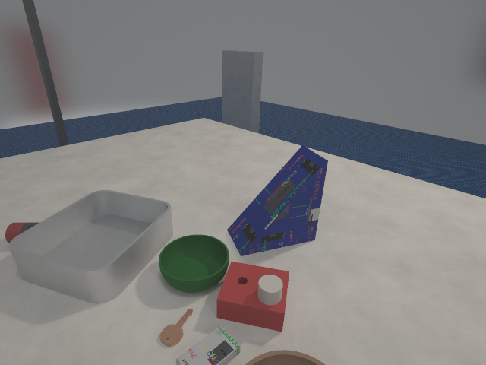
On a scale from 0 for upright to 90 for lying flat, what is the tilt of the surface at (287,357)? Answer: 17 degrees
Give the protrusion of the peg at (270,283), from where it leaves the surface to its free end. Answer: 0.019 m
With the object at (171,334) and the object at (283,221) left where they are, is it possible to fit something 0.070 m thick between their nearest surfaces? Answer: yes
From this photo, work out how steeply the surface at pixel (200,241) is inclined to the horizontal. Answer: 83 degrees
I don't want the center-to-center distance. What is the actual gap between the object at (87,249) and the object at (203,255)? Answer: 0.025 m
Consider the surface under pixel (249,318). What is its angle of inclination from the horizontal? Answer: 90 degrees
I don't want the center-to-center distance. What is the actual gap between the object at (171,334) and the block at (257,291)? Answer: 0.030 m
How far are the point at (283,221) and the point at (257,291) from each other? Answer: 0.129 m
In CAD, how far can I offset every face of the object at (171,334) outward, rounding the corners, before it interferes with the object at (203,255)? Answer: 0.021 m
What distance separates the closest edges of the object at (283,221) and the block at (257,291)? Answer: 0.046 m
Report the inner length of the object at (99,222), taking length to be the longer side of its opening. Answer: 0.164 m
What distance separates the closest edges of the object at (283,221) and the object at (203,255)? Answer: 0.030 m
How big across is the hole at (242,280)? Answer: 0.012 m
